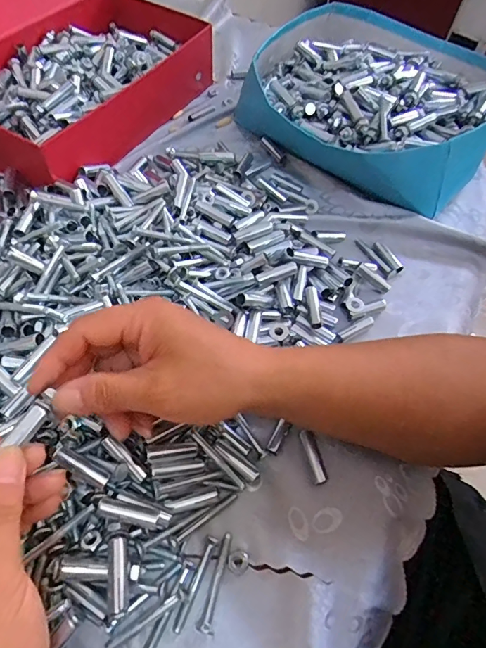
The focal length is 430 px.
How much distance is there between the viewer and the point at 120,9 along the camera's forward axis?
0.562m

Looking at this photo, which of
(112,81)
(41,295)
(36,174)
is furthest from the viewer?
(112,81)

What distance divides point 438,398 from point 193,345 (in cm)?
17.1

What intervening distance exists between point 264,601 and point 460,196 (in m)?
0.461

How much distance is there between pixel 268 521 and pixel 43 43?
585 mm

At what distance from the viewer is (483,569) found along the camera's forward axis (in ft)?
1.438

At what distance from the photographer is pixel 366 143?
17.12 inches

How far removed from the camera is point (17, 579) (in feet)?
0.661

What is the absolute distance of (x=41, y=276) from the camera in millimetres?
349

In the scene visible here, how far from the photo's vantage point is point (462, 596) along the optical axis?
43.1 cm

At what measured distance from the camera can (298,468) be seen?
0.336 meters

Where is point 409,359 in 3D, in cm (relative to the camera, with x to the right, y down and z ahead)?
(11.7, 2.4, 30.6)

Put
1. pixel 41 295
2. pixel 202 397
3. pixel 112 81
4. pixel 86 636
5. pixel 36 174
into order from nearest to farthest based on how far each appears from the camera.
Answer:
pixel 202 397 < pixel 86 636 < pixel 41 295 < pixel 36 174 < pixel 112 81

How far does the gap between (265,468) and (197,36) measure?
1.682ft

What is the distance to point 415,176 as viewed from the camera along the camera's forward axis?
0.426 metres

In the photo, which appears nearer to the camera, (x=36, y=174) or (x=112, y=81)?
(x=36, y=174)

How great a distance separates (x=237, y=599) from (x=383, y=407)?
0.158 metres

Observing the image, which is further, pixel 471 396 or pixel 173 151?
pixel 173 151

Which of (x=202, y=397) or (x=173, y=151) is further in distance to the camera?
(x=173, y=151)

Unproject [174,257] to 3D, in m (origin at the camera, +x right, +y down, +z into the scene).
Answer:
(-0.060, -0.059, 0.374)

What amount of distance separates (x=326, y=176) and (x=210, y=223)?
0.176 metres

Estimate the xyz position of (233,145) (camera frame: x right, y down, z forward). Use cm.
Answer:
(-1.2, -22.2, 51.9)

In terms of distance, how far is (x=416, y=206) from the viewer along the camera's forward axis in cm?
45.9
